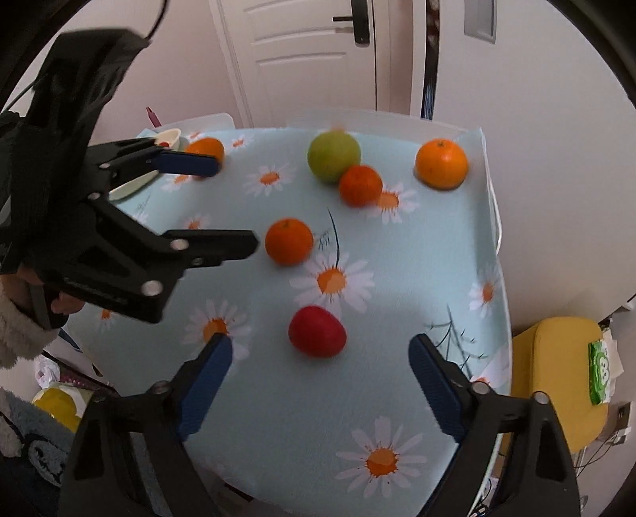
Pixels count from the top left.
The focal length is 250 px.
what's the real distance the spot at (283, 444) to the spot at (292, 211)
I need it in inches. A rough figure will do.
Roughly 8 in.

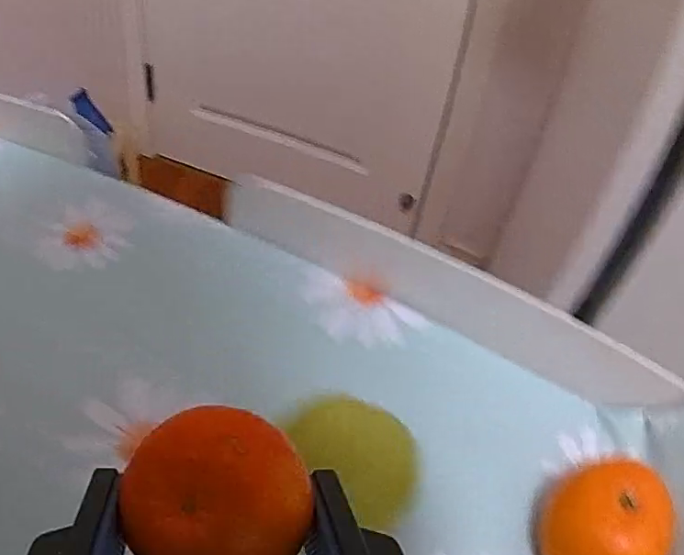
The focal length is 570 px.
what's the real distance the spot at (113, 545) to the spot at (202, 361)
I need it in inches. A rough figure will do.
Roughly 6 in.

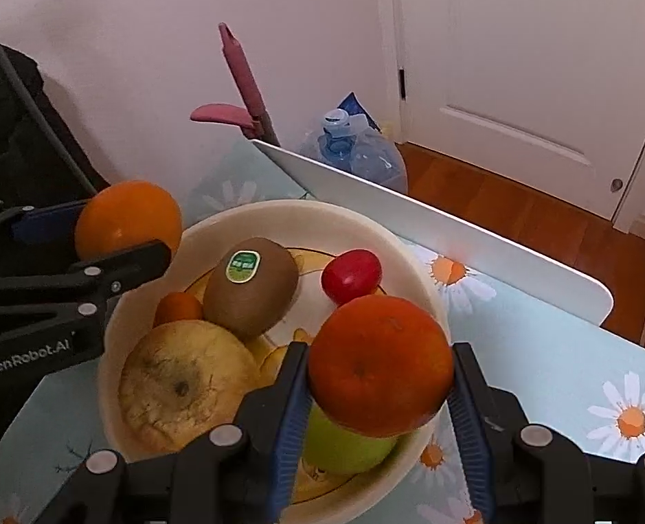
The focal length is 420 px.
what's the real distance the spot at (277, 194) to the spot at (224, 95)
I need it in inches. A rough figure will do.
Roughly 24 in.

